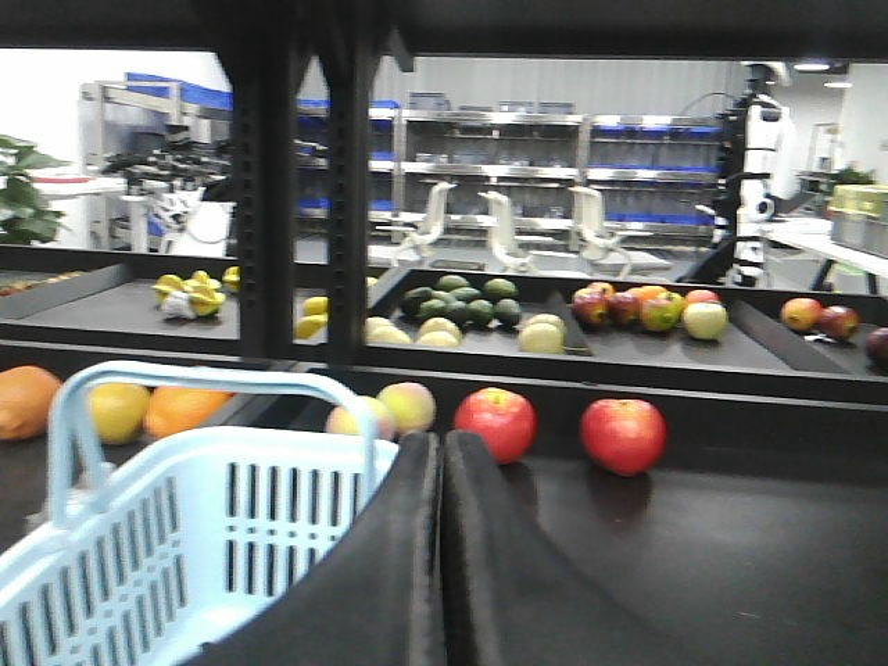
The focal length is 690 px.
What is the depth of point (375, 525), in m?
0.085
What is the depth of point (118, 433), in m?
0.834
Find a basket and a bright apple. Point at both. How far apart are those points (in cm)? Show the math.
Basket: at (149, 562), depth ≈ 48.1 cm
Bright apple: at (620, 430), depth ≈ 79.0 cm
Gap in the image plane ≈ 41.0 cm
Depth gap = 79.0 - 48.1 = 30.9 cm
Total distance = sqrt(gap in the image plane^2 + depth gap^2) = sqrt(41.0^2 + 30.9^2) = 51.3 cm
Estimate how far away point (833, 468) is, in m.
0.855
